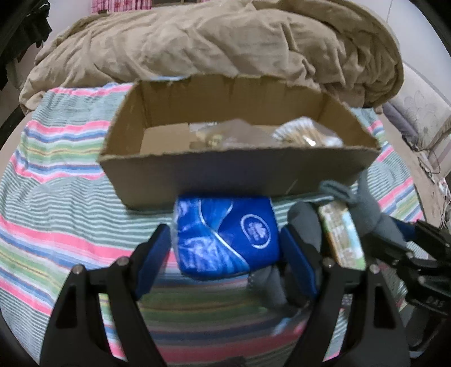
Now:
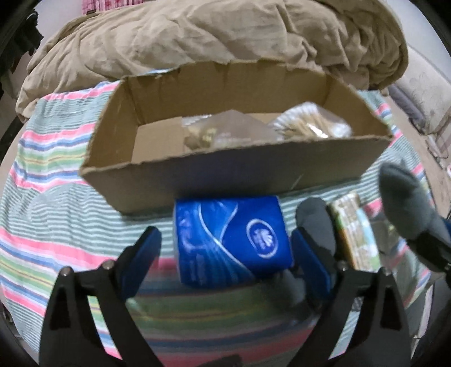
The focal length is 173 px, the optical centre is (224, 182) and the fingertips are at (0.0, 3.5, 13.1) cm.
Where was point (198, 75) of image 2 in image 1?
[207, 86]
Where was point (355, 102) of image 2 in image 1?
[348, 119]
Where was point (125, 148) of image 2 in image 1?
[133, 146]
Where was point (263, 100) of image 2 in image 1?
[264, 113]
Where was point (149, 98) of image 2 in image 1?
[159, 102]
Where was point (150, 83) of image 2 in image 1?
[161, 89]
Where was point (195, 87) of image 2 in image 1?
[203, 97]
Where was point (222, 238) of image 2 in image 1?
[219, 229]
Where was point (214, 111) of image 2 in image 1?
[219, 119]
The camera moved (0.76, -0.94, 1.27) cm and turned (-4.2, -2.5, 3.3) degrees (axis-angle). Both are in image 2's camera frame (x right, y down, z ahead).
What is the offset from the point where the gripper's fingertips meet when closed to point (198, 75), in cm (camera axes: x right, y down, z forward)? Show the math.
Match in image 1: (207, 86)
Lens distortion: large, but it mostly cancels out here
With the camera's turn undone = (207, 86) rotated by (4.2, 2.5, -3.3) degrees = (208, 70)
Shift in x = 208 − 198 = 10 px
Pixels from centre = 208 − 224 = -16 px
Depth = (focal length × move right − pixels from centre × move ahead) / shift = (173 × 0.76 − (-16) × 1.27) / 10 = (131.48 − (-20.32)) / 10 = 151.8 / 10 = 15.2 cm
Right of the camera ≈ -2.6 cm
Down from the camera ≈ -11.0 cm
Offset = (right, down, depth) − fingertips = (-2.6, -11.0, 15.2) − (0.0, 3.5, 13.1) = (-2.6, -14.5, 2.1) cm
Between the fingers? no
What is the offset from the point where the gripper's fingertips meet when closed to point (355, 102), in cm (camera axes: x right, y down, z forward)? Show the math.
Match in image 1: (348, 119)
Lens distortion: too large to triangulate
Estimated depth ≈ 14.0 cm
Right of the camera ≈ 15.1 cm
Down from the camera ≈ -9.2 cm
Offset = (right, down, depth) − fingertips = (15.1, -9.2, 14.0) − (0.0, 3.5, 13.1) = (15.1, -12.7, 0.9) cm
Between the fingers? no
